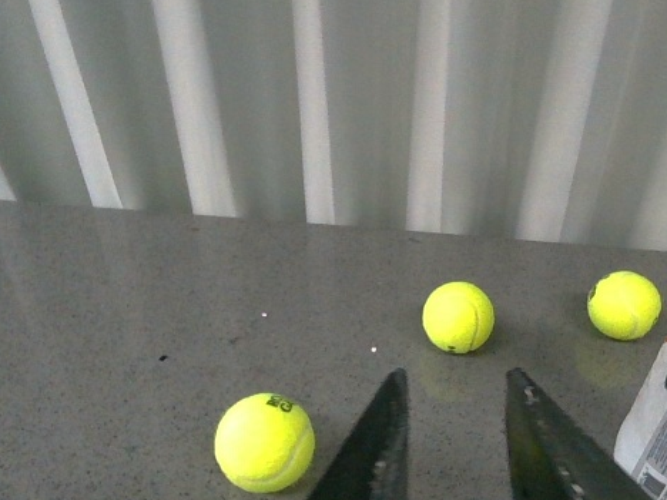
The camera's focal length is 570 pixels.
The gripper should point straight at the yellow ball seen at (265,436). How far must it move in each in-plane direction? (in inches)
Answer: Left 3.7 in / down 8.0 in.
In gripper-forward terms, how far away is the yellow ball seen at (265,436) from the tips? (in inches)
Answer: 7.3 in.
